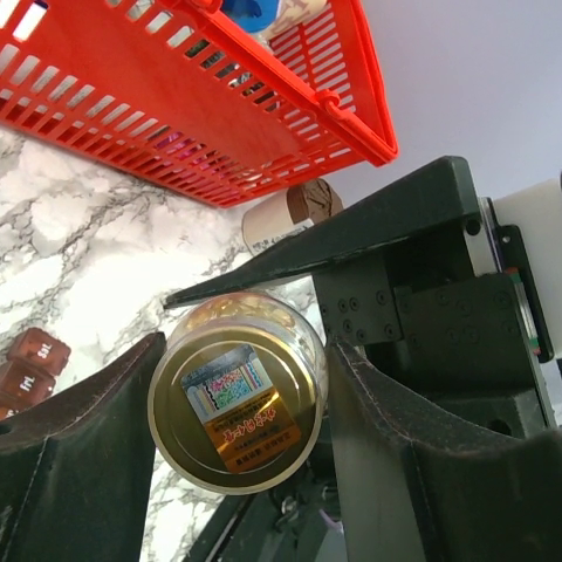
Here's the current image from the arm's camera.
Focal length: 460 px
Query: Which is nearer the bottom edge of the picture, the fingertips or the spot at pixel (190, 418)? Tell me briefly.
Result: The spot at pixel (190, 418) is nearer the bottom of the picture than the fingertips.
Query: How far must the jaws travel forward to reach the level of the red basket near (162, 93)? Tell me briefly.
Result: 28.1 cm forward.
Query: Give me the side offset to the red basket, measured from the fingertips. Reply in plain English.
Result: 7.8 cm to the left to line up with the red basket.
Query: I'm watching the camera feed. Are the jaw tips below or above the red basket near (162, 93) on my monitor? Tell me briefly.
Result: In the picture, the jaw tips are below the red basket near (162, 93).
